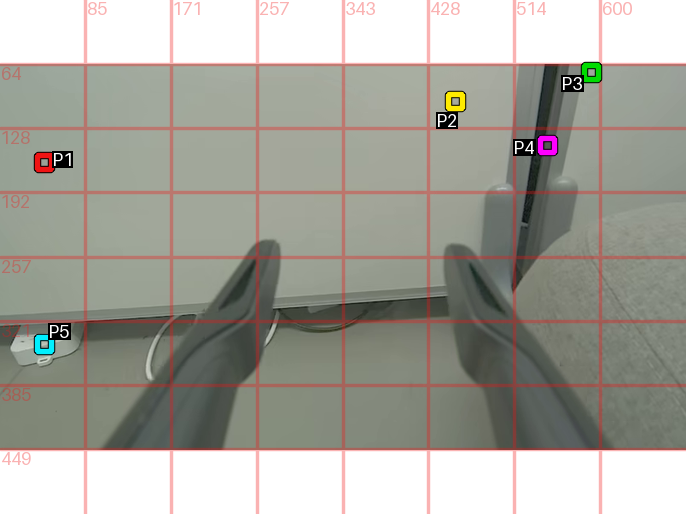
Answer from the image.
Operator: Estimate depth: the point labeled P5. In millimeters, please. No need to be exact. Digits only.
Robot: 677
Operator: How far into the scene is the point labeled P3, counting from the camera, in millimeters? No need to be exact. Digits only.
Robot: 452
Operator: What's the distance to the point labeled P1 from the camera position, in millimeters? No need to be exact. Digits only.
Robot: 516
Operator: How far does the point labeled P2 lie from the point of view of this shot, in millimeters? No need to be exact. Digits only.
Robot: 467
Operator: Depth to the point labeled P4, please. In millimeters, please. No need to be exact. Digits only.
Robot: 506
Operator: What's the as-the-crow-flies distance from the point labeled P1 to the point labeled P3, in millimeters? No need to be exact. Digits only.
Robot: 662
